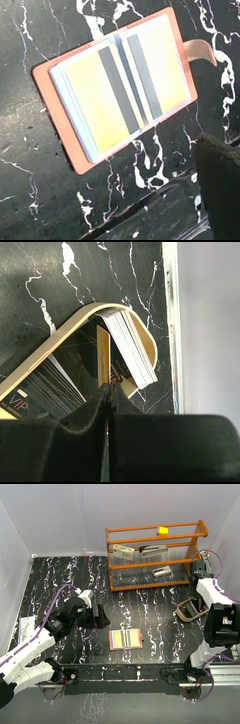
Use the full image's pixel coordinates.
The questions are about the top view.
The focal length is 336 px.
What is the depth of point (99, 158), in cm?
30.3
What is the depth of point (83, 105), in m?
0.290
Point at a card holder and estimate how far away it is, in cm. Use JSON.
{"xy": [75, 159], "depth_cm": 29.8}
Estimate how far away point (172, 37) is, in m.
0.333
